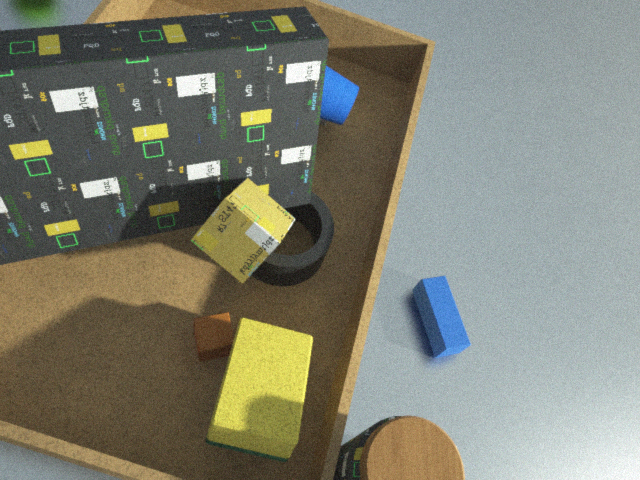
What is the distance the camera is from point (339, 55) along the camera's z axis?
0.757 meters

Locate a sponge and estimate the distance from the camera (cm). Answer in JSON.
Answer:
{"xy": [262, 391], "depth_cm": 42.9}

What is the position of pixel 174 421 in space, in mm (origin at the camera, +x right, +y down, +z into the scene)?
(-134, 167, 486)

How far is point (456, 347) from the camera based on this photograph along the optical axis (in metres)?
0.547

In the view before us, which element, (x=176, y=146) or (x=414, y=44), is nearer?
(x=176, y=146)

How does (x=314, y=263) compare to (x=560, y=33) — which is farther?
(x=560, y=33)

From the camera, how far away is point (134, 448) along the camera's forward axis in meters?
0.469

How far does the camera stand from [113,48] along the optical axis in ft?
1.252

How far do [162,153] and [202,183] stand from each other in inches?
2.05

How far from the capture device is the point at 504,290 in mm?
628

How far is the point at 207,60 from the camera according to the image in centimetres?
39.7

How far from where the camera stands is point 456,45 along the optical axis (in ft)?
2.730

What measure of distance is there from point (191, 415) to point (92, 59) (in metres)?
0.316

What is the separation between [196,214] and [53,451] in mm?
232

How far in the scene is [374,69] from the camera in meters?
0.761

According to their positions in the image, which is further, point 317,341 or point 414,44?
point 414,44

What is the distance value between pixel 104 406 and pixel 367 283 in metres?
0.269

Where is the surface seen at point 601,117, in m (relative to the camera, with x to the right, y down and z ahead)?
(0.434, -0.189, 0.815)
